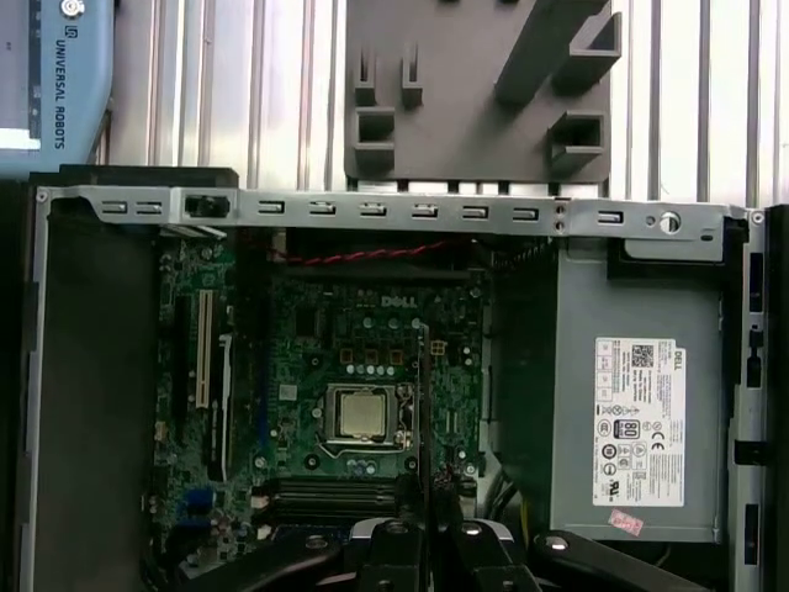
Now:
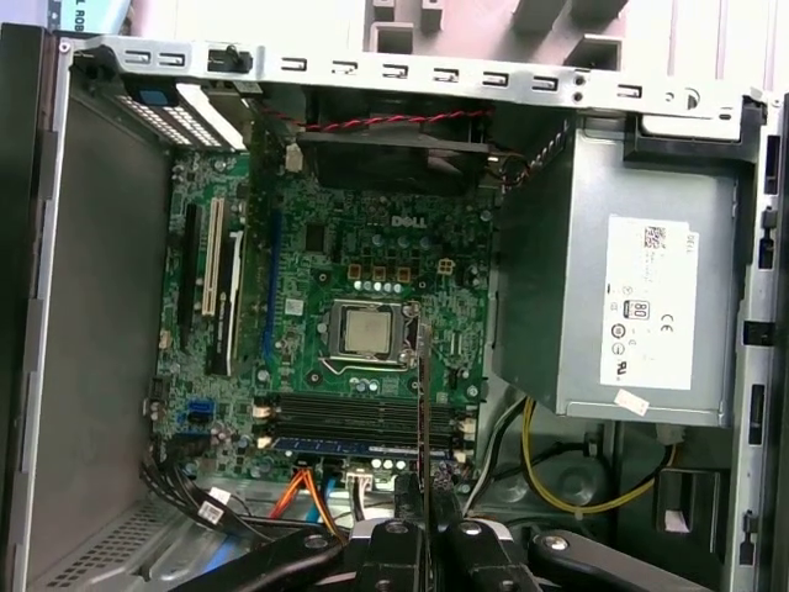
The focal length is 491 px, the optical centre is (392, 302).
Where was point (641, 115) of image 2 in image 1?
[623, 240]
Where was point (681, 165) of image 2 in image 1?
[665, 282]
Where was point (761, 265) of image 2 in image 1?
[749, 384]
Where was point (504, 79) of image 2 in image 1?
[484, 212]
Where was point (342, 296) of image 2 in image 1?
[335, 380]
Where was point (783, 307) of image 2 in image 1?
[773, 426]
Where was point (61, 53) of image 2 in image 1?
[38, 203]
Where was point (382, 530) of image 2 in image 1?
on the gripper
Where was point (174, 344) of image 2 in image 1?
[170, 434]
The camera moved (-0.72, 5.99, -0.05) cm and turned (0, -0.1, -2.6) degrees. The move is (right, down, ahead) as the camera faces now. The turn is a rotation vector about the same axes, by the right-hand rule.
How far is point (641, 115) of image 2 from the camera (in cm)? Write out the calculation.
In image 1: (623, 240)
Lens distortion: small
Without the rotation = (623, 240) rotated by (0, 0.1, 2.6) degrees = (627, 251)
Disparity in y = 251 - 115 = 136 px
Pixels from centre = 251 - 302 = -51 px
Depth = (focal length × move down - pixels from centre × move ahead) / disparity = (491 × 5.99 - (-51) × (-0.05)) / 136 = (2941.09 - 2.55) / 136 = 2938.54 / 136 = 21.6 cm
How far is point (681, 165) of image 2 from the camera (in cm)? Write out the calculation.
In image 1: (665, 282)
Lens distortion: small
Without the rotation = (665, 282) rotated by (0, 0.1, 2.6) degrees = (667, 294)
Disparity in y = 294 - 165 = 129 px
Pixels from centre = 294 - 302 = -8 px
Depth = (focal length × move down - pixels from centre × move ahead) / disparity = (491 × 5.99 - (-8) × (-0.05)) / 129 = (2941.09 - 0.4) / 129 = 2940.69 / 129 = 22.8 cm
